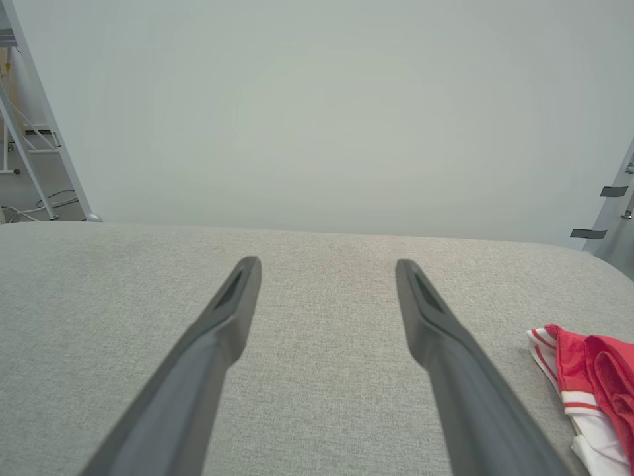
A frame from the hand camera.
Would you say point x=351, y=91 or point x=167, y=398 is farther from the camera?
Looks like point x=351, y=91.
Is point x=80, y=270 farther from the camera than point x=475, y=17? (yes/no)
No
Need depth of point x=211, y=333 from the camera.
Around 7.9 cm.
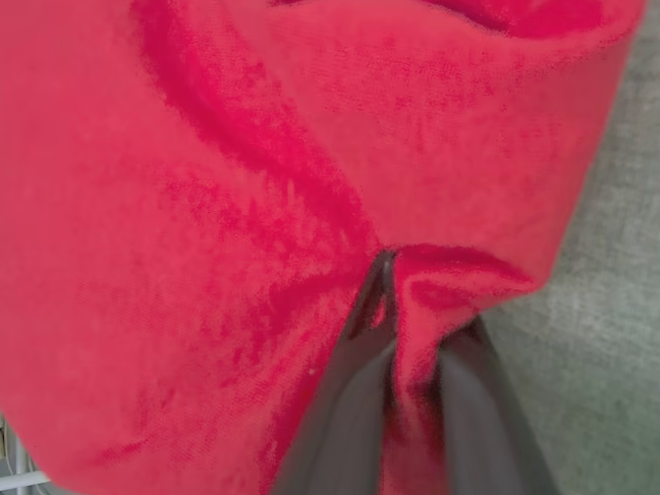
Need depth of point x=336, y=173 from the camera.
Around 10.0 cm.
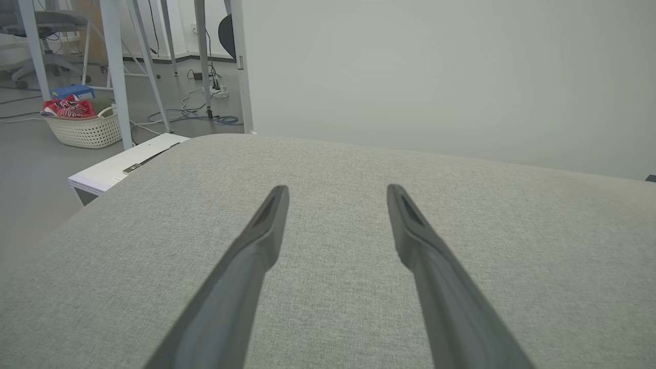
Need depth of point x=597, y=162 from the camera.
Around 62.6 cm.
